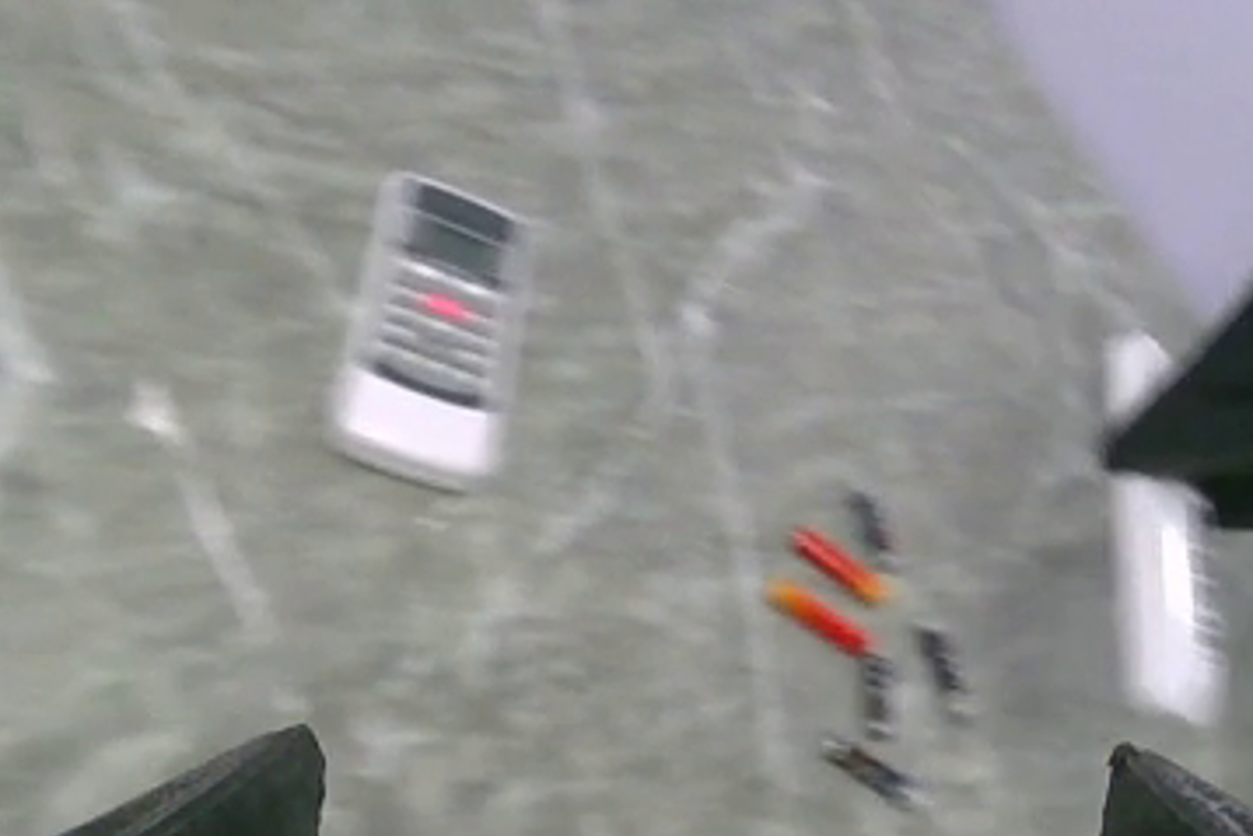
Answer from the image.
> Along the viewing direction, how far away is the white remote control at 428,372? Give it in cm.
47
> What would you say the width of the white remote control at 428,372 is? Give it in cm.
6
